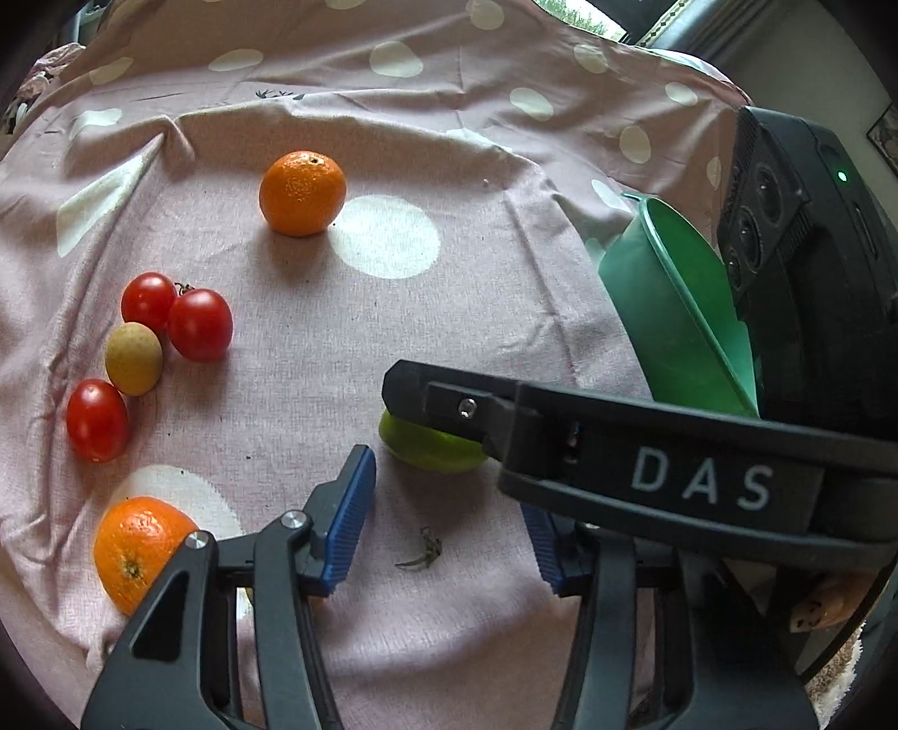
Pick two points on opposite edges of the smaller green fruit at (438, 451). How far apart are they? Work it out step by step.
Real size: about 3.7 cm
Opposite edges: (379, 431), (478, 465)
Size in the image = sqrt((478 - 379)^2 + (465 - 431)^2) = 105 px
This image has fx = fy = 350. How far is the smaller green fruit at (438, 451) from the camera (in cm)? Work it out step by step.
Depth = focal length * real size / size in the image = 350 * 3.7 / 105 = 12.3 cm
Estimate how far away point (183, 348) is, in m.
0.102
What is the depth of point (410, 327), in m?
0.165
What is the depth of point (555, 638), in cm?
9.8
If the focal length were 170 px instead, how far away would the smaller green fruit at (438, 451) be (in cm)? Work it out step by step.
Depth = focal length * real size / size in the image = 170 * 3.7 / 105 = 6.0 cm
